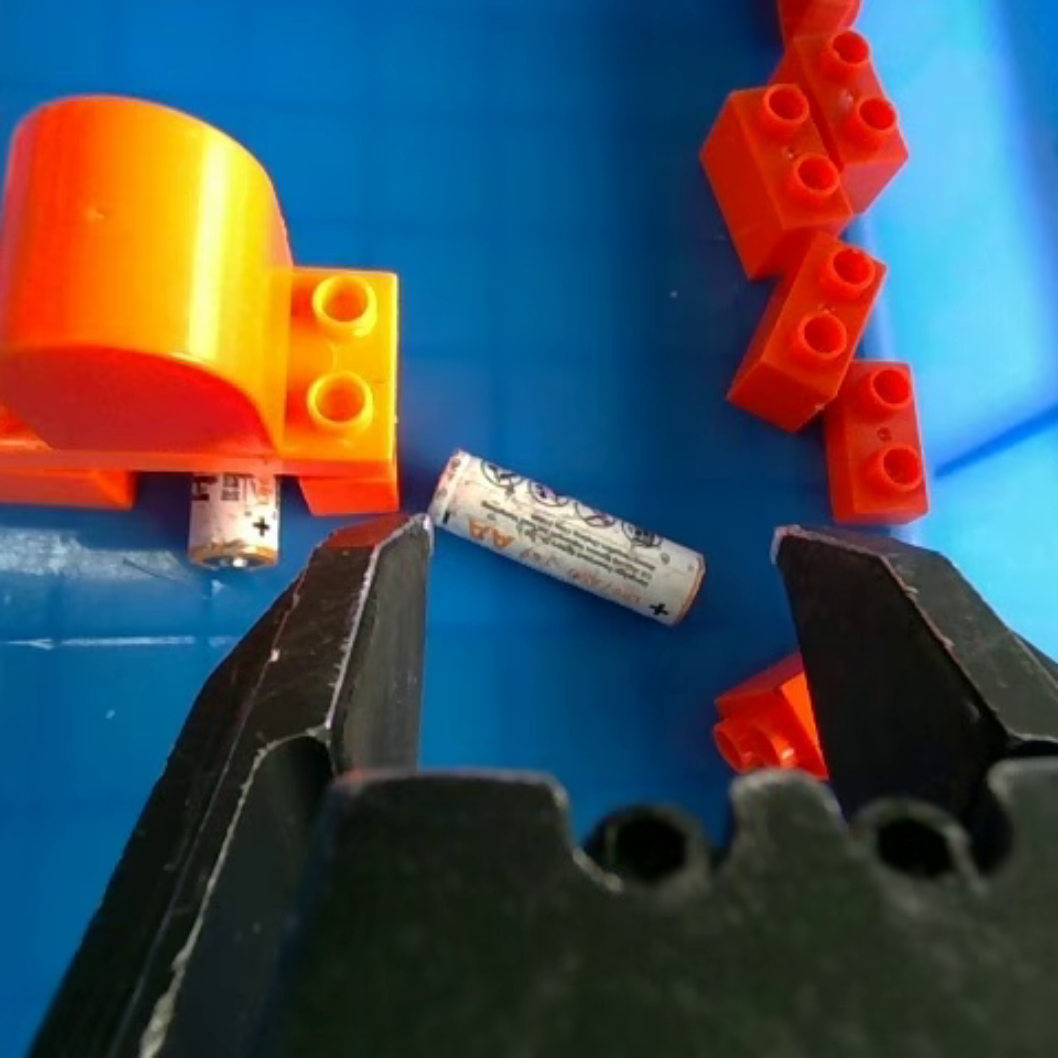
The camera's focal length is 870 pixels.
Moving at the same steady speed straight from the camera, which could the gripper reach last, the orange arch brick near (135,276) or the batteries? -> the batteries
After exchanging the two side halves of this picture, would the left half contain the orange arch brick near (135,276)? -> no
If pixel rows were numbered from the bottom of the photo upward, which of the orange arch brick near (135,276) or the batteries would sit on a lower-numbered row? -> the batteries
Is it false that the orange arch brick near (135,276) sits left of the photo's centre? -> no
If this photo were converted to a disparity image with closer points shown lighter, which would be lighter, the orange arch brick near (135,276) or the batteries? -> the orange arch brick
